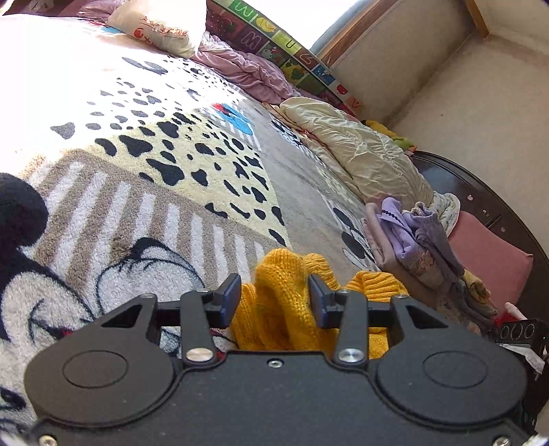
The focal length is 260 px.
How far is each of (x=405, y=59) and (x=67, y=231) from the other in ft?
6.91

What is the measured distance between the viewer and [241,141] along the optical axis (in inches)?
18.22

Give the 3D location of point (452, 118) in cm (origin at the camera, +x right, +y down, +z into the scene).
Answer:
(121.1, -70.3, 134.2)

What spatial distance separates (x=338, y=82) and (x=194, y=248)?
166.3 centimetres

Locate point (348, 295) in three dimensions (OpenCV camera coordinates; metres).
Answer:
(0.029, 0.029, 0.096)

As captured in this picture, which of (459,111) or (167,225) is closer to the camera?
(167,225)

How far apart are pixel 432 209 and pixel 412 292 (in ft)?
2.35

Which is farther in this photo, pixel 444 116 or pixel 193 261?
pixel 444 116

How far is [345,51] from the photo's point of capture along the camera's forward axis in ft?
4.50

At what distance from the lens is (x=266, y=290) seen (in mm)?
146

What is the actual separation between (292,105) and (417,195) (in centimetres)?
67.4

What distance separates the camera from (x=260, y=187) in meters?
0.36

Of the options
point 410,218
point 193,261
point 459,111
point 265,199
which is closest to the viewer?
point 193,261

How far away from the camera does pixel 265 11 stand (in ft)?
3.85

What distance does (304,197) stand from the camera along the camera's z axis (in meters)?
0.47

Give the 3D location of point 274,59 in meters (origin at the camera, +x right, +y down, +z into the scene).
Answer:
(-0.008, -0.979, 1.324)

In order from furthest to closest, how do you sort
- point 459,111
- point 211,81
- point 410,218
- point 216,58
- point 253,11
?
point 459,111 → point 253,11 → point 216,58 → point 211,81 → point 410,218

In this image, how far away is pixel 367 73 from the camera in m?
1.50

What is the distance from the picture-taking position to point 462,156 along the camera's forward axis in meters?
1.22

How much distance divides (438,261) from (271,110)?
87.0cm

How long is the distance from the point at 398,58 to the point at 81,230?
6.728 feet

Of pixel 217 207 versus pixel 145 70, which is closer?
pixel 217 207

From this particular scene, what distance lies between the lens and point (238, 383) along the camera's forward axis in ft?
0.17
